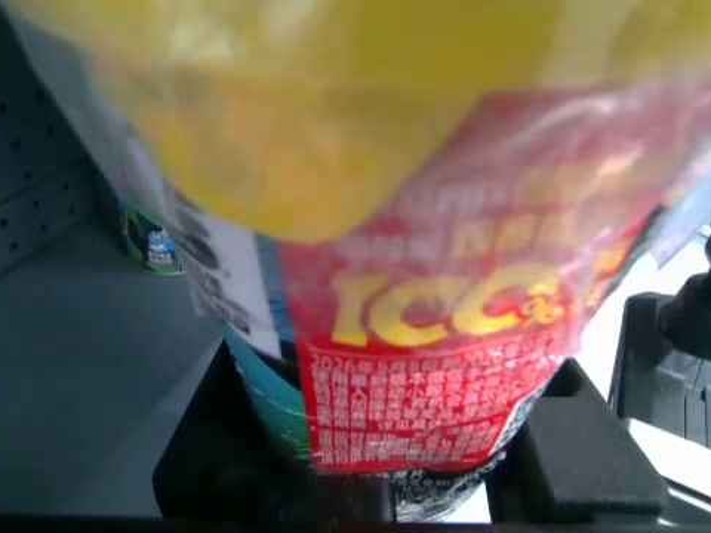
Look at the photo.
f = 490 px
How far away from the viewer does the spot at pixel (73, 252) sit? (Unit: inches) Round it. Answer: 13 inches.
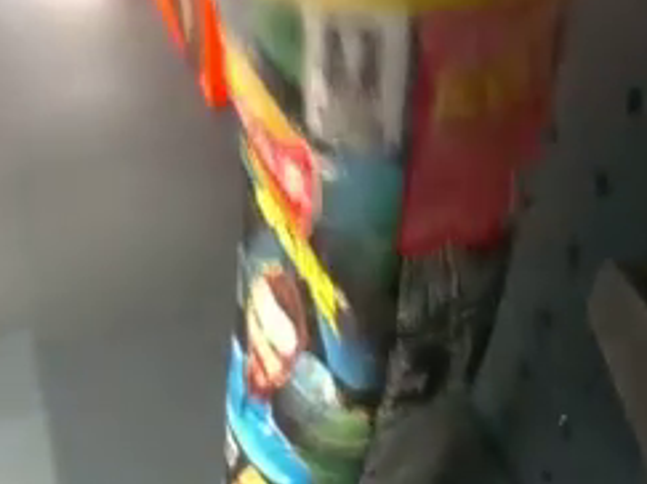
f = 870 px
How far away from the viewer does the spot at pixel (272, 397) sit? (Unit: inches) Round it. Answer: 9 inches.
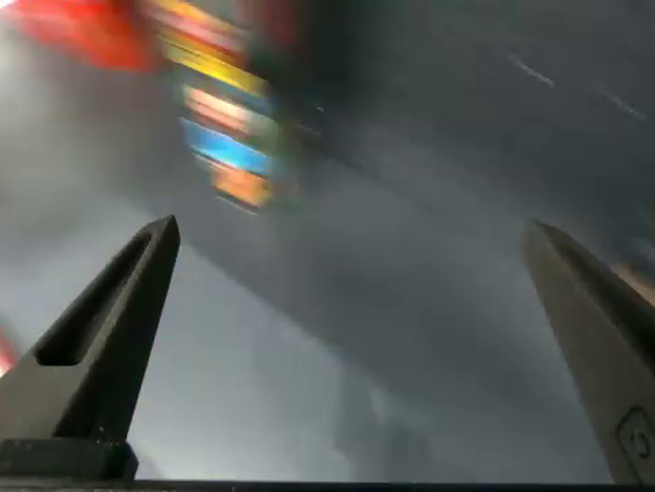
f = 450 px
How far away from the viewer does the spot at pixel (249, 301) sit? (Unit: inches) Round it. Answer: 14 inches.
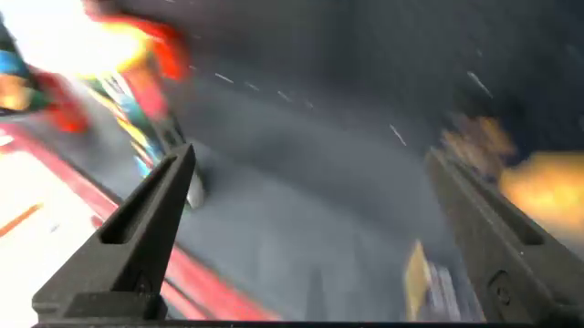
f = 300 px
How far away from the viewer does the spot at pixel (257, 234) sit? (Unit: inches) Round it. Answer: 14 inches.
